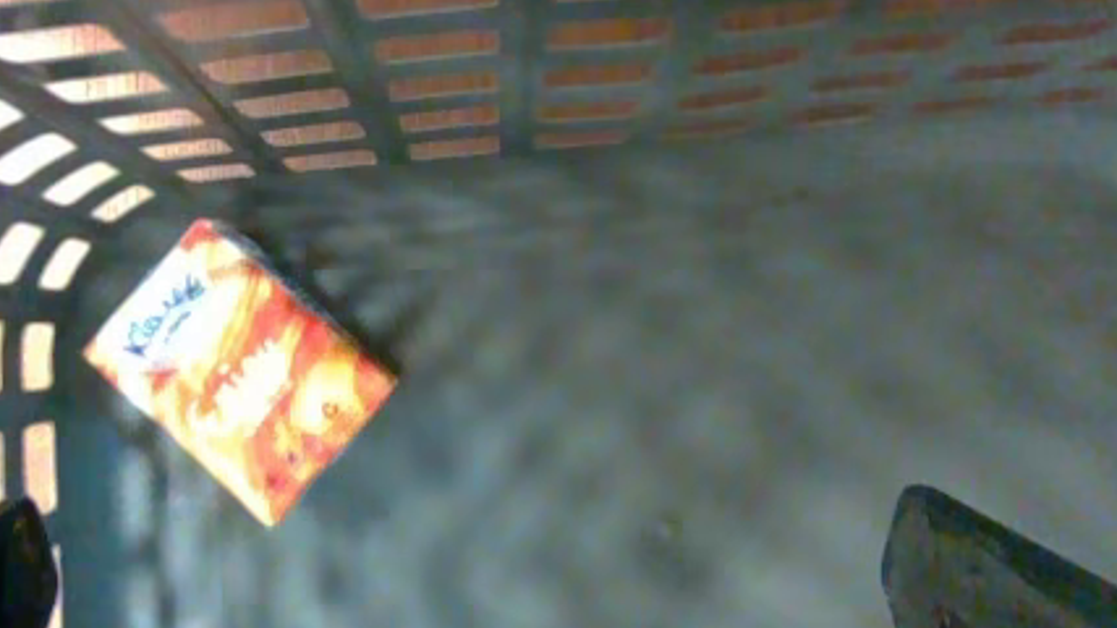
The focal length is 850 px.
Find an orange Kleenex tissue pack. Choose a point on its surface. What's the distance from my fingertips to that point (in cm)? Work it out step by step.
Where the fingertips would meet: at (466, 540), depth: about 9.5 cm
Orange Kleenex tissue pack: at (221, 351), depth: about 23.7 cm
Forward = object depth - fingertip depth = 23.7 - 9.5 = 14.2 cm
Right of the fingertips: about -7.0 cm
Down from the fingertips: about -0.2 cm
Total distance = sqrt(forward^2 + right^2 + down^2) = sqrt(14.2^2 + (-7.0)^2 + (-0.2)^2) = 15.8 cm
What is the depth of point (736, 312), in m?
0.265
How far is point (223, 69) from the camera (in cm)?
17.9
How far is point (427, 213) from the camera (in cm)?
26.8
